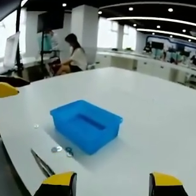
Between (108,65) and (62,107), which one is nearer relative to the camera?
(62,107)

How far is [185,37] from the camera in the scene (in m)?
4.131

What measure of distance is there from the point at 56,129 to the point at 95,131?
11.3 centimetres

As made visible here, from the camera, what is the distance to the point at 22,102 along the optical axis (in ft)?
1.692

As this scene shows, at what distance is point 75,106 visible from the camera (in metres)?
0.415

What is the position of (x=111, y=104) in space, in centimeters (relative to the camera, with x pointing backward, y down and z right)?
(-52.9, 2.4, 5.4)

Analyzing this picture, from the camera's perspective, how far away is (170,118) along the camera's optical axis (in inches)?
17.12

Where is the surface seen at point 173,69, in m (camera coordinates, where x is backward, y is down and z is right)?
(-2.476, -0.671, 1.621)

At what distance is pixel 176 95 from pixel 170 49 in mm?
5208

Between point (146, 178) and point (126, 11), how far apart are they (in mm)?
5438

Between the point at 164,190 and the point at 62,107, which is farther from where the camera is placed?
the point at 62,107

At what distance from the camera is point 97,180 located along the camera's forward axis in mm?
214

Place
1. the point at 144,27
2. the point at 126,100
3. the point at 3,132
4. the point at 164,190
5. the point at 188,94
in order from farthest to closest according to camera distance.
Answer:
the point at 144,27, the point at 188,94, the point at 126,100, the point at 3,132, the point at 164,190

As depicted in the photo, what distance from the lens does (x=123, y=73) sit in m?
1.117

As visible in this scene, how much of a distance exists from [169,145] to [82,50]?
88.94 inches

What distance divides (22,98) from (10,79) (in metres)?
0.343

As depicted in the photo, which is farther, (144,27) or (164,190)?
(144,27)

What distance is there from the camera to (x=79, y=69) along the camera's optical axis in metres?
2.327

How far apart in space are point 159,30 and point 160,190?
20.672 feet

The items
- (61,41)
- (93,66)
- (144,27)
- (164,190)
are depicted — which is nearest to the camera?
(164,190)

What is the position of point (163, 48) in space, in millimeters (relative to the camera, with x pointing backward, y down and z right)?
(-4901, -2222, 2765)

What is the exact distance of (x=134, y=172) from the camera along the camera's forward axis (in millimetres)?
230

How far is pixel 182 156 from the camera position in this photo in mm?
257
